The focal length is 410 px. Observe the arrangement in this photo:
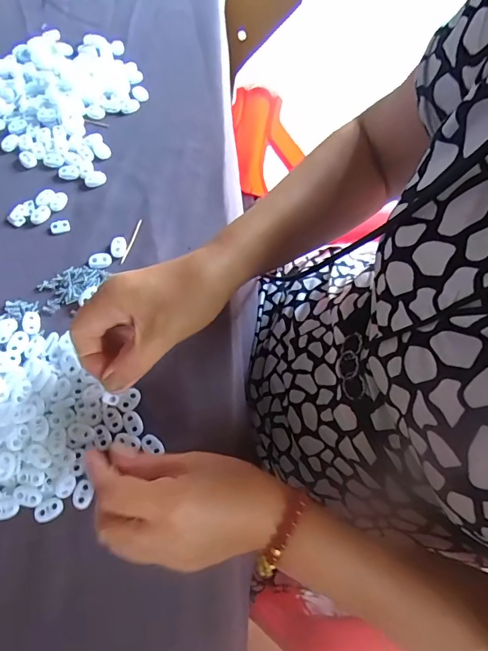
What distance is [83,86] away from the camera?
507 millimetres

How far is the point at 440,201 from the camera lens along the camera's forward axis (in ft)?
0.828

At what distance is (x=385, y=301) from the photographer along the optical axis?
29.1 cm

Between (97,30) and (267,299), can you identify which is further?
(97,30)

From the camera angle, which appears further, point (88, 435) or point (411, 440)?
point (88, 435)

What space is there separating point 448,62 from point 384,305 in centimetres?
15.4

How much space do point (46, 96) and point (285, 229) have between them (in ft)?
1.206

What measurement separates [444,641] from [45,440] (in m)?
0.316

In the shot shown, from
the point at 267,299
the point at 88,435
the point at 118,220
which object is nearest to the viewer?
the point at 88,435

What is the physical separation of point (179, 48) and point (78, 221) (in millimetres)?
339

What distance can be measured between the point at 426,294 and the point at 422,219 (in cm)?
4.6

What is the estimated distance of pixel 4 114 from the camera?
48.1 cm

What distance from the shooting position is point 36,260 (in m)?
0.412

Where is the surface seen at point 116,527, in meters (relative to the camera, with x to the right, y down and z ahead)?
(-0.082, 0.129, 0.243)

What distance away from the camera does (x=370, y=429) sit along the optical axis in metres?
0.326

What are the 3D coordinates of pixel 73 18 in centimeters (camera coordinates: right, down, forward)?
(-24.1, -42.1, 58.8)

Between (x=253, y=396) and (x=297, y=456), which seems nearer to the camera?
(x=297, y=456)

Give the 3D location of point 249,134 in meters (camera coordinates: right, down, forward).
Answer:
(0.003, -0.457, 1.059)

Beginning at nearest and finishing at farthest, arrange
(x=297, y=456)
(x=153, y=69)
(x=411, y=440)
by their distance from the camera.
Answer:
(x=411, y=440)
(x=297, y=456)
(x=153, y=69)

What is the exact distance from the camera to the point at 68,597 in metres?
0.288

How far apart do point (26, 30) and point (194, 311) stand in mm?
552

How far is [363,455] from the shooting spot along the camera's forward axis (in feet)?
1.088

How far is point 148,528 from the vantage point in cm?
24.3
